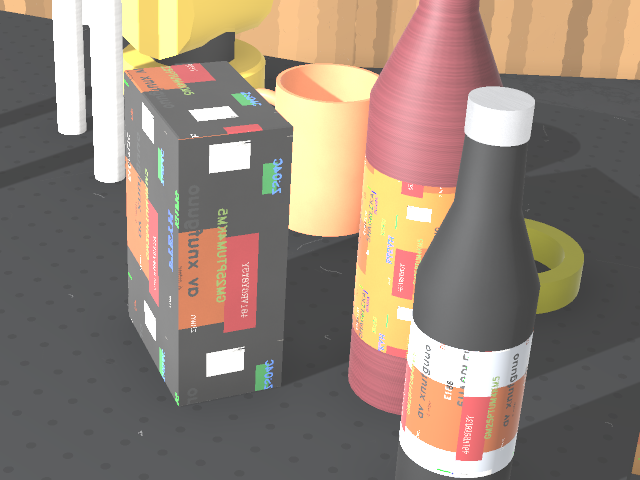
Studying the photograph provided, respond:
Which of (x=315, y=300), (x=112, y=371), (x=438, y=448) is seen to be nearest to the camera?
(x=438, y=448)

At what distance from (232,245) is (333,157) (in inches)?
8.88

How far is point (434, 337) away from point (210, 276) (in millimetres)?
157

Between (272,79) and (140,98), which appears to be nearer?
(140,98)

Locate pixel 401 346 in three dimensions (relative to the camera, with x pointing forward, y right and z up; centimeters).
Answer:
(70.7, 4.7, -6.1)

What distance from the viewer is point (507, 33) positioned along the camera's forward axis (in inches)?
144.04

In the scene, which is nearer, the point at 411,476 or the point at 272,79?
the point at 411,476

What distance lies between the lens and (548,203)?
998 millimetres

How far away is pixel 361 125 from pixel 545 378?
23.5 cm

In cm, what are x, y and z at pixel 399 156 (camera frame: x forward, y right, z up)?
(65.7, 4.2, 4.5)

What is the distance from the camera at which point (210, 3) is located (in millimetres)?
1081

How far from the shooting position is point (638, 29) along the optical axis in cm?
366.1

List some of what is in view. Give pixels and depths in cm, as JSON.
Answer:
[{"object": "mug", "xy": [325, 144], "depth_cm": 89.0}]

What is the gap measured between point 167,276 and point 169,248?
2.1 centimetres

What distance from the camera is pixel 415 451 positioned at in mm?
622

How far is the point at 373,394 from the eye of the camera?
731mm

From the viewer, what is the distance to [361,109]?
0.88 metres

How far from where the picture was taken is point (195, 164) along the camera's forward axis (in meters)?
0.65
